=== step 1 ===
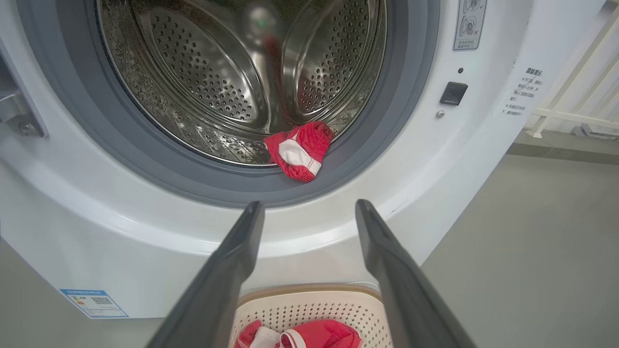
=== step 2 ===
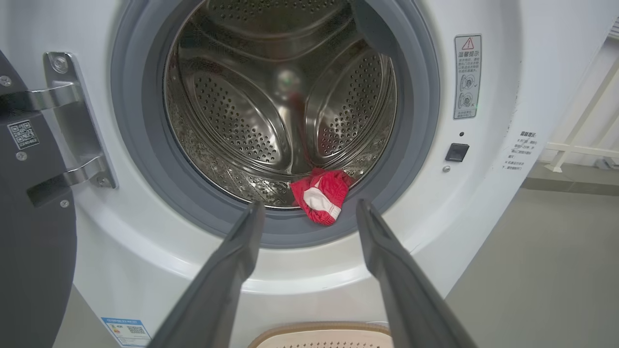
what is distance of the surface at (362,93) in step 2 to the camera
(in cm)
Depth: 49.8 centimeters.
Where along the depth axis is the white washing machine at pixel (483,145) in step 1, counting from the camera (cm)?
Roughly 25.6 centimeters from the viewpoint.
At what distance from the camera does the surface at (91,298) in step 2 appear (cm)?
Somewhere near 33.4 centimeters.
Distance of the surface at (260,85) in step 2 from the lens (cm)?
That's 54.8 centimeters.
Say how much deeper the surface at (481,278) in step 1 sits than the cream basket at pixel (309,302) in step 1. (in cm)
Approximately 20.3 centimeters.
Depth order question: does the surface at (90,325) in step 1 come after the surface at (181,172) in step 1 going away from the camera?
yes
